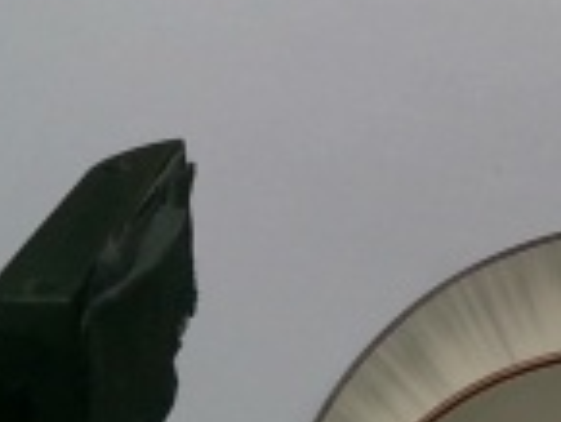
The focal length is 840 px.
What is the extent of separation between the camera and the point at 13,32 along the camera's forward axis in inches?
14.51

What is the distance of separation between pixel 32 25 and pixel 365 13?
0.147m

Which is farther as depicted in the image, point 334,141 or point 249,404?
point 334,141

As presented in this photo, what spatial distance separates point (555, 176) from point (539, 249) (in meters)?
0.053

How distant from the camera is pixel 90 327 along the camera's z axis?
72mm

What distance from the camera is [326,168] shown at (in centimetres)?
28.7

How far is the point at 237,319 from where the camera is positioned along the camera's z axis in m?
0.268

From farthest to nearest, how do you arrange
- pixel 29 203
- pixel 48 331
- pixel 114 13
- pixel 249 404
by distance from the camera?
pixel 114 13
pixel 29 203
pixel 249 404
pixel 48 331

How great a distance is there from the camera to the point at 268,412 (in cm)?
25.0

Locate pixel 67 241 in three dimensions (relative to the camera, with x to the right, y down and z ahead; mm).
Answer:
(-19, 3, 80)

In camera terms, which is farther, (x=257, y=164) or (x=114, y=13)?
(x=114, y=13)

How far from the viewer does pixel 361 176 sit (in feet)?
0.921

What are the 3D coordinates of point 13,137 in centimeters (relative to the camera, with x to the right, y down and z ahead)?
(-10.2, -2.9, 33.6)

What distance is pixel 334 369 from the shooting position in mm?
250

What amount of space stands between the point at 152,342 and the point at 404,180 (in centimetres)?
19.9

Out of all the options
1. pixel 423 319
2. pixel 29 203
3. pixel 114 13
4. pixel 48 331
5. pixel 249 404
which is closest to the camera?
pixel 48 331

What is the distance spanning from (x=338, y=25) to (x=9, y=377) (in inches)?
10.35

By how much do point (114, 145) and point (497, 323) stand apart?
0.163 meters

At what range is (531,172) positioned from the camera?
26.2 cm

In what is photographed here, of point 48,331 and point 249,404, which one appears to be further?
point 249,404

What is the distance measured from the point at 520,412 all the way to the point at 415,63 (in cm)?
16.2

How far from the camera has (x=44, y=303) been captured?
70mm

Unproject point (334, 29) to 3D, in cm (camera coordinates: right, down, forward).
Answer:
(2.1, -6.9, 31.7)
